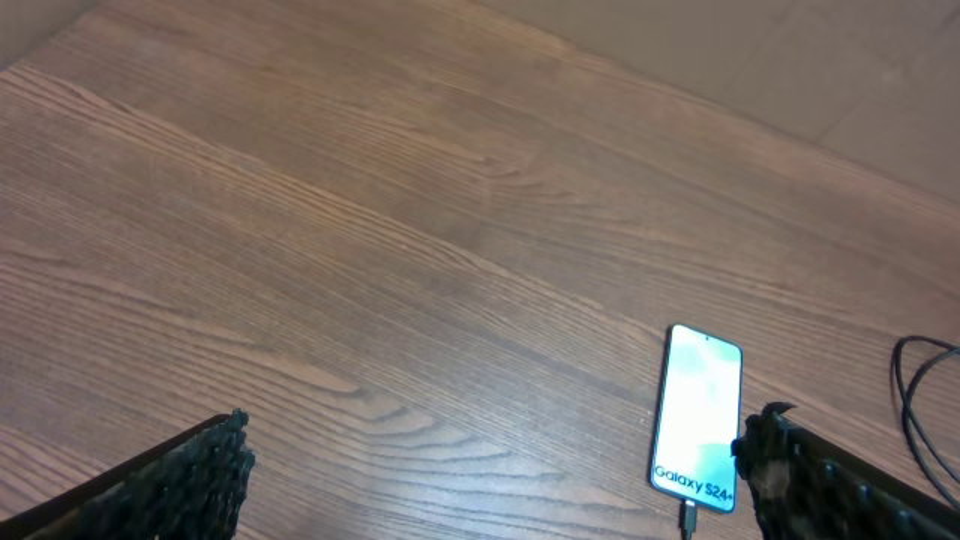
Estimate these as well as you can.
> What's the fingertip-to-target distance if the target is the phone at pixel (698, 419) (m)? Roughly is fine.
0.41
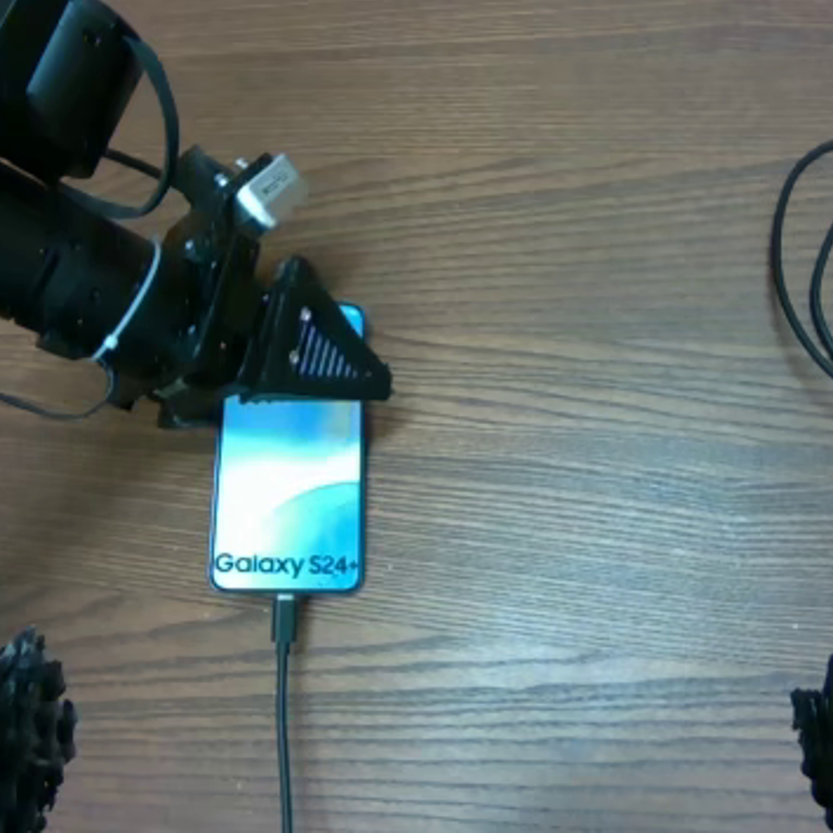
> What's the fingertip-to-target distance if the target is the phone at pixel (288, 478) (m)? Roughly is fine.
0.31
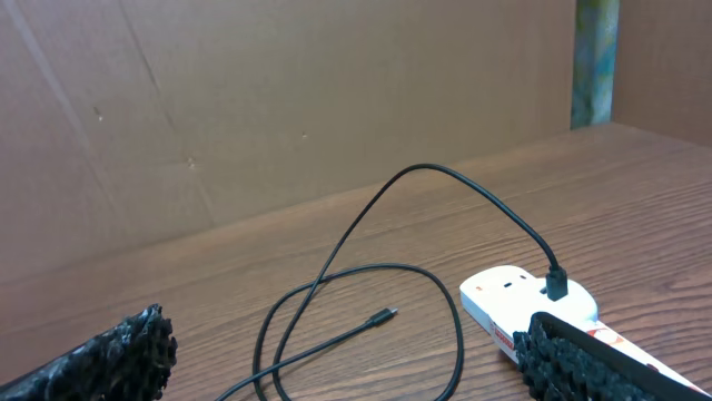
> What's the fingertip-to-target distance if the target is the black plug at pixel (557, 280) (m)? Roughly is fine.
0.22
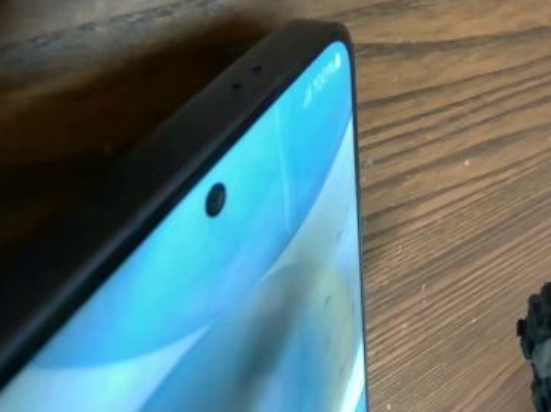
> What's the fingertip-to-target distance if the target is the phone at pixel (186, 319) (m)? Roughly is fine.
0.04
